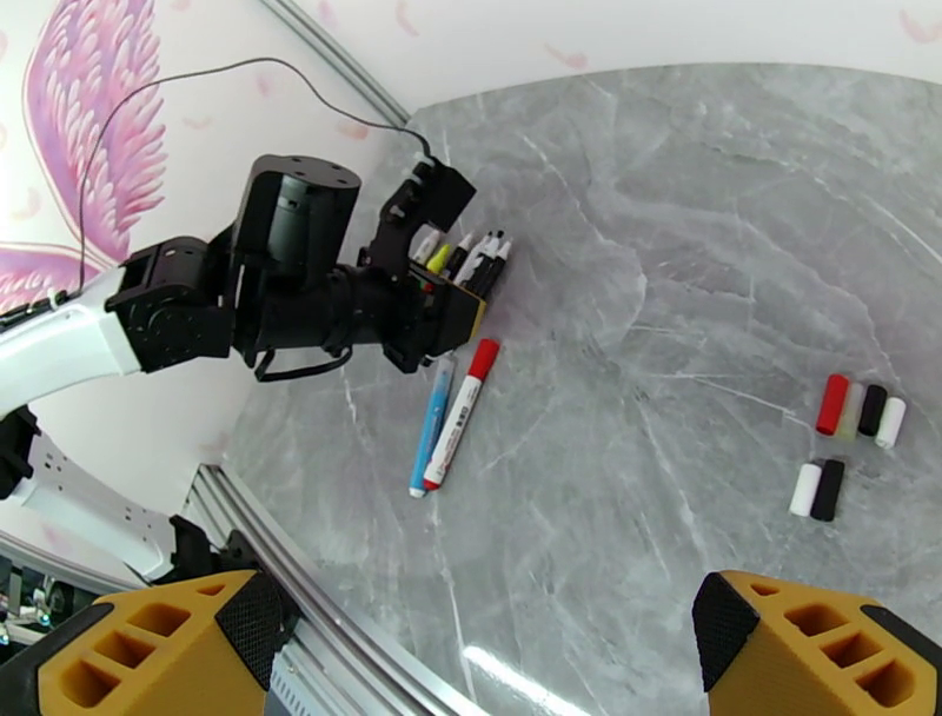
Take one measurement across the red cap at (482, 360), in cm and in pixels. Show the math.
Real size ≈ 3.7 cm
Edges: (476, 377), (491, 340)
Apparent size = √((491 - 476)² + (377 - 340)²) = 40 px
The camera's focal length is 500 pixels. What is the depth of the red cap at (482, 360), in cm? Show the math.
Distance from the camera = focal length · real size / apparent size = 500 · 3.7 / 40 = 46.2 cm
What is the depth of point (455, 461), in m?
0.437
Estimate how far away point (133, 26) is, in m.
0.471
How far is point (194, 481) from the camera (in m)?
0.717
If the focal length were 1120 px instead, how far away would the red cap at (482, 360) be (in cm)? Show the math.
Distance from the camera = focal length · real size / apparent size = 1120 · 3.7 / 40 = 103.6 cm
